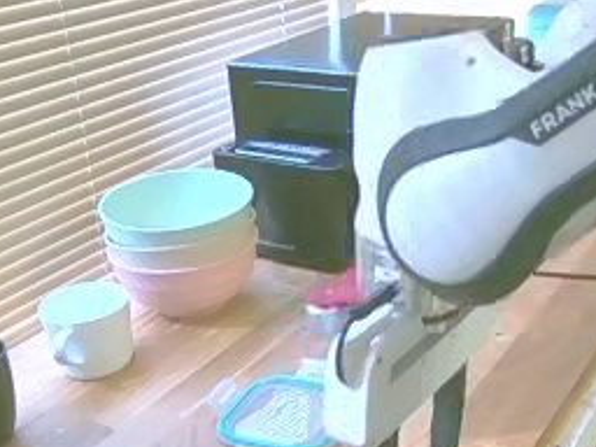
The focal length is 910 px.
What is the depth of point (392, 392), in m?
0.60
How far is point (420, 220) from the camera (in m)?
0.46
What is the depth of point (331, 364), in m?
0.58
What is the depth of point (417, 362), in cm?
62.7
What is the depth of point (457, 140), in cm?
45.0
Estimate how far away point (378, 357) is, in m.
0.58
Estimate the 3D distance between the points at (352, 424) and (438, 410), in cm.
15.4
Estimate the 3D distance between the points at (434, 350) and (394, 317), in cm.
5.7
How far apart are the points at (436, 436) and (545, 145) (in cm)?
35.7
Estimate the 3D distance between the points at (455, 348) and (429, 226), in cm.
23.0
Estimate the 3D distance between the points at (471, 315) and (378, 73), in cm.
21.2
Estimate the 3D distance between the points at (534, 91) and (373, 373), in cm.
21.9
